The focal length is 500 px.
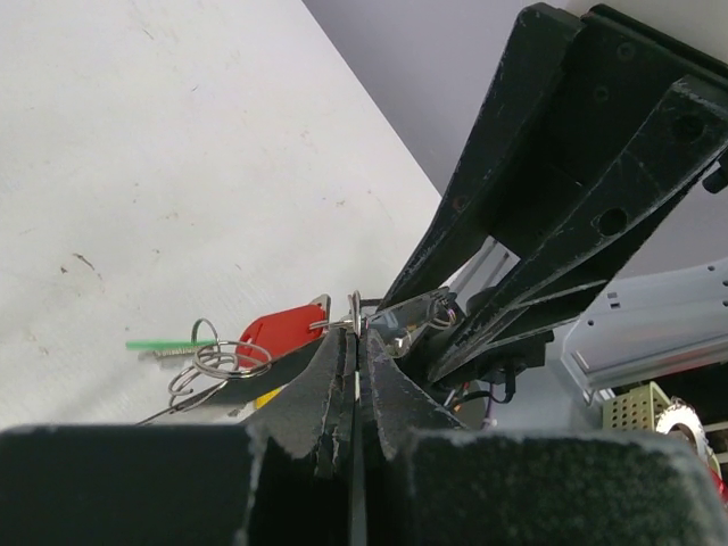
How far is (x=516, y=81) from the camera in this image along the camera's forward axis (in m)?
0.16

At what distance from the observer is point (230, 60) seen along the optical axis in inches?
21.99

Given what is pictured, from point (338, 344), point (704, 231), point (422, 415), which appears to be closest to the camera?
point (422, 415)

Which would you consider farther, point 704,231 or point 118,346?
point 704,231

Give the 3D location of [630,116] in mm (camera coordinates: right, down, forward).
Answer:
(81, -48, 150)

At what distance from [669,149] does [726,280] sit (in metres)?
0.36

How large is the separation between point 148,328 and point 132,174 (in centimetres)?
13.7

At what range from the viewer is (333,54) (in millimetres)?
709

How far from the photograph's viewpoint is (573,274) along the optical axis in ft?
0.59

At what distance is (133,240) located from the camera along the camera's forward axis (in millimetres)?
392

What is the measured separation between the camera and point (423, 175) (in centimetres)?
73.1

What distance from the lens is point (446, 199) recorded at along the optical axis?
0.18m

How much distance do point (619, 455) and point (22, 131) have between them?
1.482 feet

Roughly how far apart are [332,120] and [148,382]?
41.3cm

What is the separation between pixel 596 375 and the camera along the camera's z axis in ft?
2.56

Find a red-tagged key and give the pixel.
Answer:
(280,330)

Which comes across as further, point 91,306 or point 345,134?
point 345,134

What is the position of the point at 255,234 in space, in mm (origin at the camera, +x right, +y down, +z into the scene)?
(-105, -37, 477)
